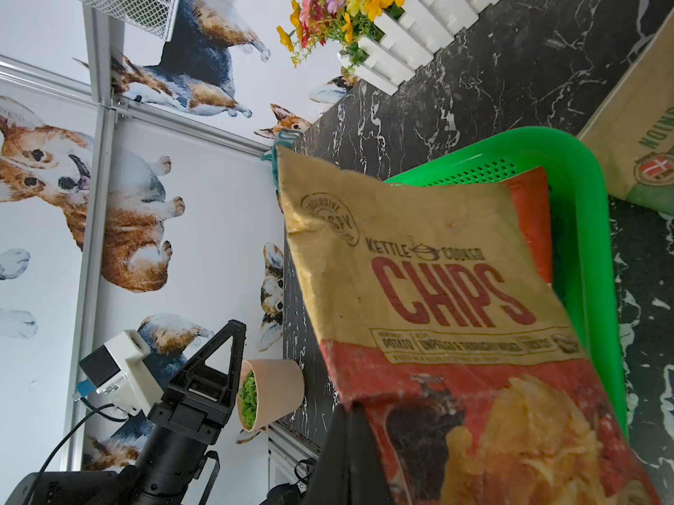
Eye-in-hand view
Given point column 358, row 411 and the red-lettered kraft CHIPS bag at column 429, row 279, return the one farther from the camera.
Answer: The red-lettered kraft CHIPS bag at column 429, row 279 lies farther out.
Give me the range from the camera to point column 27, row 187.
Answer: Around 0.591 m.
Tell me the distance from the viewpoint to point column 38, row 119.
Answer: It's roughly 0.615 m from the lens.
